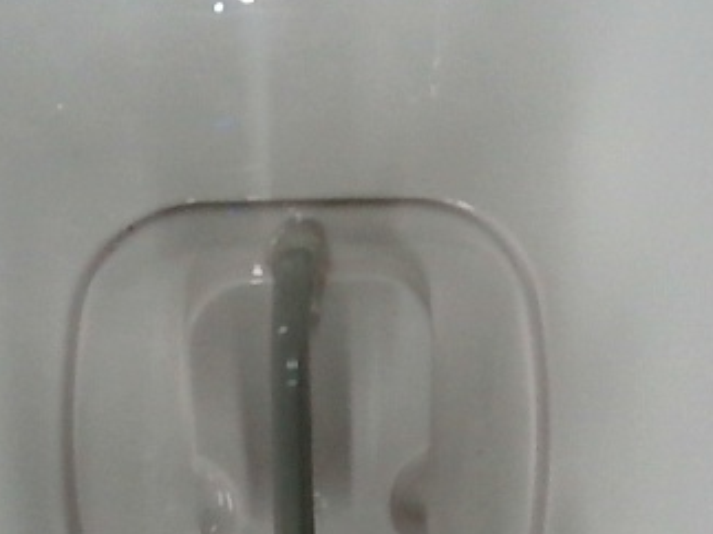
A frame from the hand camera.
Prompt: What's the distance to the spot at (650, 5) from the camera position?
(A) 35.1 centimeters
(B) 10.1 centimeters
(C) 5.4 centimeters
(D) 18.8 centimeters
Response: D

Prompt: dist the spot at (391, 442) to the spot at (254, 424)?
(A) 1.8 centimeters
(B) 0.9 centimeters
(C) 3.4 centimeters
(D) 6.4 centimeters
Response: C

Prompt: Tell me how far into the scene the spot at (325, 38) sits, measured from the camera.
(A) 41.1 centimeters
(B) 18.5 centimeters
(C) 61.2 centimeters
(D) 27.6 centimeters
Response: B

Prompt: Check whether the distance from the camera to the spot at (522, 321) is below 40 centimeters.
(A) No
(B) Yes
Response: B

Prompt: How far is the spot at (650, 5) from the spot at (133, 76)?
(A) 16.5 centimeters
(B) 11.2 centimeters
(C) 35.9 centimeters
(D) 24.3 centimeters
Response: B

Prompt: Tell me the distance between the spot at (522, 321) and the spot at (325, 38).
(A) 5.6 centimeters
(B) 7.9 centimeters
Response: B

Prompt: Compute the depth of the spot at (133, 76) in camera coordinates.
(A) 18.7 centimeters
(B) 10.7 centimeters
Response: A

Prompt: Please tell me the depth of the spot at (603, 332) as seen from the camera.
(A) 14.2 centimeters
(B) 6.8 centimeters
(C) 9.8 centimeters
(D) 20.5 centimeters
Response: D

